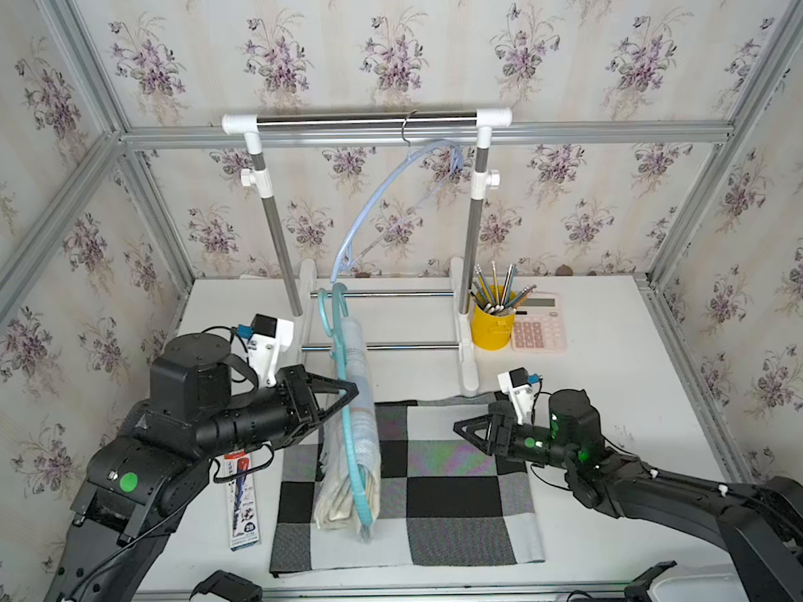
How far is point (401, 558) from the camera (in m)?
0.81
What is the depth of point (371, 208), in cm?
76.9
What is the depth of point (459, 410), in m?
0.98
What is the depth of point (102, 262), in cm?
93.9
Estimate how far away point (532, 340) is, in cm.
109.3
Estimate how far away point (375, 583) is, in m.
0.79
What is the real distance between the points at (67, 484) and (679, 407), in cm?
115.5
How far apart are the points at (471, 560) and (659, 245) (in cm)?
87.6
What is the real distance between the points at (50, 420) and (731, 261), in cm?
129.6
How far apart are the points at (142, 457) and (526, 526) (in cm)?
63.6
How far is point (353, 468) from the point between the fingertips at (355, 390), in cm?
9.1
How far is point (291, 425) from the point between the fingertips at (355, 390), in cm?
10.4
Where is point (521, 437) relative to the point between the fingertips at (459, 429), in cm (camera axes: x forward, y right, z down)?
-7.6, 8.7, -0.4
